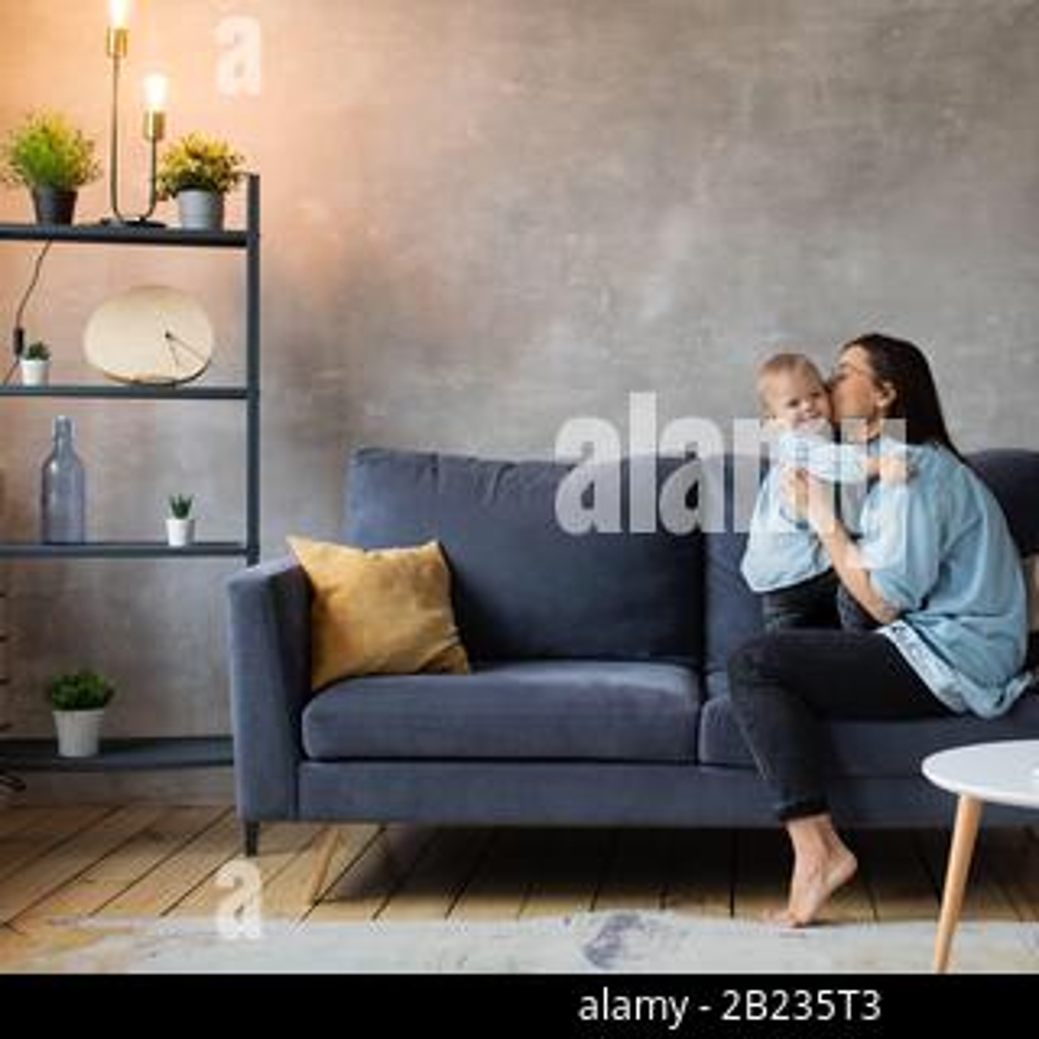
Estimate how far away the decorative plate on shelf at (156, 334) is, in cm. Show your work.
Edges: (82, 336), (215, 336)
Real span: about 31.6 cm
Apparent span = 215 - 82 = 133 px
Focal length: about 1890 px
Distance from the camera = focal length * real span / apparent span = 1890 * 31.6 / 133 = 449.1 cm
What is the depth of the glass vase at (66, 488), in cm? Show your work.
Edges: (63, 415), (63, 544)
Real span: about 30.6 cm
Apparent span = 544 - 415 = 129 px
Distance from the camera = focal length * real span / apparent span = 1890 * 30.6 / 129 = 448.3 cm
